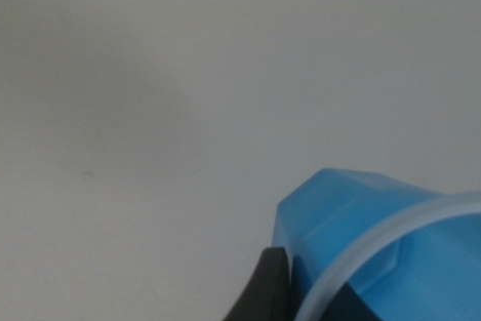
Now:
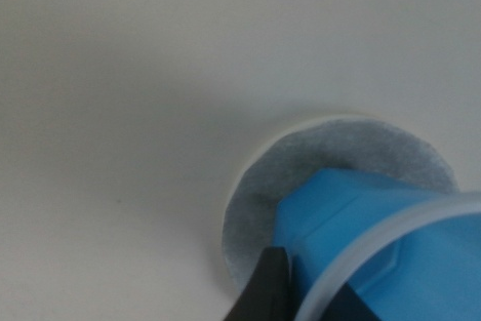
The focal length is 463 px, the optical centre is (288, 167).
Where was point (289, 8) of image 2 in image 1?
[393, 136]
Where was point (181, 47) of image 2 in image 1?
[321, 152]
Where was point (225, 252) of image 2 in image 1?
hidden
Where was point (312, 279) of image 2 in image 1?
on the gripper
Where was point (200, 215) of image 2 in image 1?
hidden
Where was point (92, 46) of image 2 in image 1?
[266, 144]
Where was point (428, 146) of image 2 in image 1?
hidden
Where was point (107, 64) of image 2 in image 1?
[272, 156]
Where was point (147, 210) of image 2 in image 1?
hidden
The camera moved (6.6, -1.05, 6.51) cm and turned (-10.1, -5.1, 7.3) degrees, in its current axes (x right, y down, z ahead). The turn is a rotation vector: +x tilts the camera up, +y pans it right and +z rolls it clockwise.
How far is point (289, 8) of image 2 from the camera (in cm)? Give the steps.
In image 1: (393, 136)
Lens distortion: small
Corrected for the turn = (393, 136) rotated by (10.1, 5.1, -7.3) degrees = (431, 34)
Parallax in x = 431 − 289 = 142 px
Pixels from centre = 431 − 288 = 143 px
Depth = (focal length × move right − pixels from centre × move ahead) / parallax = (463 × 6.6 − 143 × 6.51) / 142 = (3055.8 − 930.93) / 142 = 2124.87 / 142 = 15.0 cm
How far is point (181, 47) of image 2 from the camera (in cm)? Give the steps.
In image 1: (321, 152)
Lens distortion: small
Corrected for the turn = (321, 152) rotated by (10.1, 5.1, -7.3) degrees = (356, 62)
Parallax in x = 356 − 181 = 175 px
Pixels from centre = 356 − 288 = 68 px
Depth = (focal length × move right − pixels from centre × move ahead) / parallax = (463 × 6.6 − 68 × 6.51) / 175 = (3055.8 − 442.68) / 175 = 2613.12 / 175 = 14.9 cm
